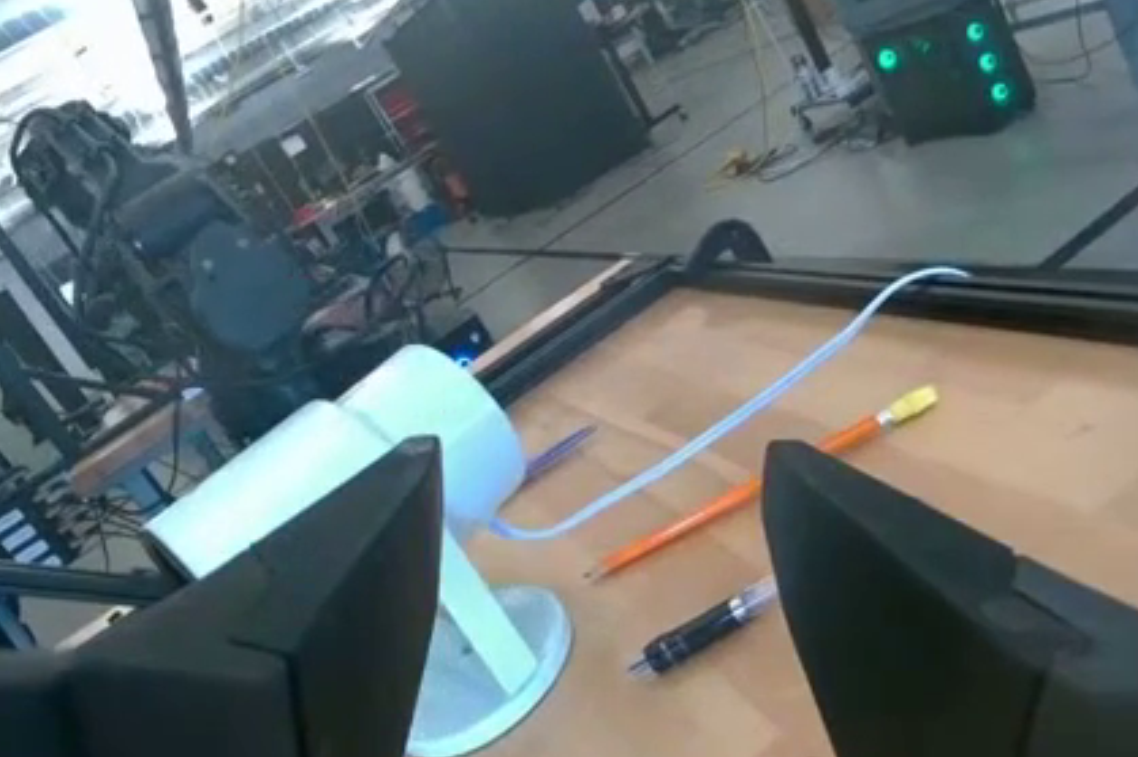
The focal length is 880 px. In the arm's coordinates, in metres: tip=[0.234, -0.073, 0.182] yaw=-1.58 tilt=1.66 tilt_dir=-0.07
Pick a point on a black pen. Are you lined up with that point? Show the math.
Black pen: at (729, 617)
Spot straight below the gripper: below the image
Error right in the image ≈ -0.022 m
Error up in the image ≈ 0.230 m
Image right, in the arm's axes = (cos(yaw), sin(yaw)) = (cos(-1.58), sin(-1.58)) = (-0.009, -1.000)
Image up, in the arm's axes = (-sin(yaw), cos(yaw)) = (1.000, -0.009)
Move = error right * image right + error up * image up = -0.022 * (-0.009, -1.000) + 0.230 * (1.000, -0.009) = (0.230, 0.020) m
Goal = tip + move = (0.234, -0.073) + (0.230, 0.020) = (0.464, -0.053) m
Distance to move = sqrt(0.230^2 + 0.020^2) = 0.231 m
Lined up (within 0.02 m)? 0.231 >= 0.02, so no
